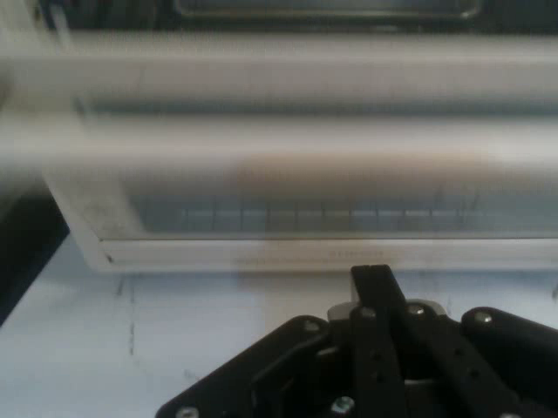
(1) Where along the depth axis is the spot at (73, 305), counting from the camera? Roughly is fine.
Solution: Around 0.45 metres.
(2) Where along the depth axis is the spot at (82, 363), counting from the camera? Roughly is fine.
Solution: Around 0.42 metres.
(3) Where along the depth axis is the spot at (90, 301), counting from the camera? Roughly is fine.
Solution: Around 0.45 metres.
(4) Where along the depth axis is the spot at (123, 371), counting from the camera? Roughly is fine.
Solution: Around 0.42 metres.
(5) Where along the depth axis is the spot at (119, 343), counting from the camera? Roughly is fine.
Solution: Around 0.43 metres.
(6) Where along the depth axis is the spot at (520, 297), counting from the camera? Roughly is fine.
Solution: Around 0.47 metres.
